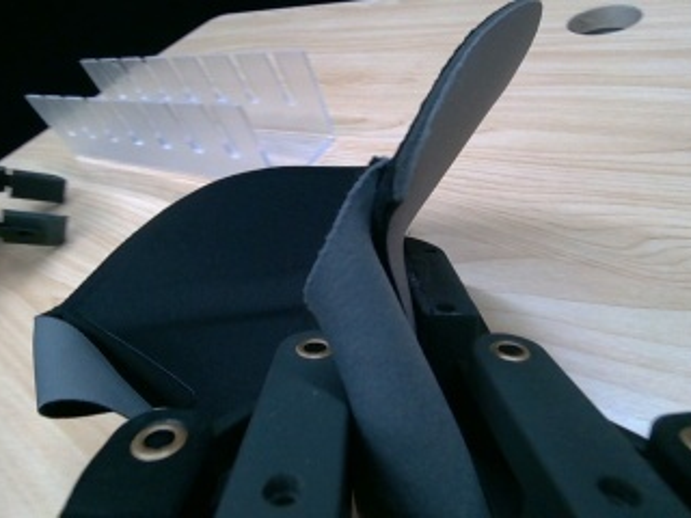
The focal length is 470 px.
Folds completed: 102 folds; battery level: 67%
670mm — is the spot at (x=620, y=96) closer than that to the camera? Yes.
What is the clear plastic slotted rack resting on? A wooden tabletop
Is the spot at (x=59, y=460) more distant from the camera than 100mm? Yes.
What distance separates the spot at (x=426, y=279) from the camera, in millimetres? 96mm.
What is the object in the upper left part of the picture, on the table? A clear plastic rack with slots
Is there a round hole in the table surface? Yes, there is.
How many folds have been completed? 102 folds have been completed.
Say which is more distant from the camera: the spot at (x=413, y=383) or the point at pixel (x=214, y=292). The point at pixel (x=214, y=292).
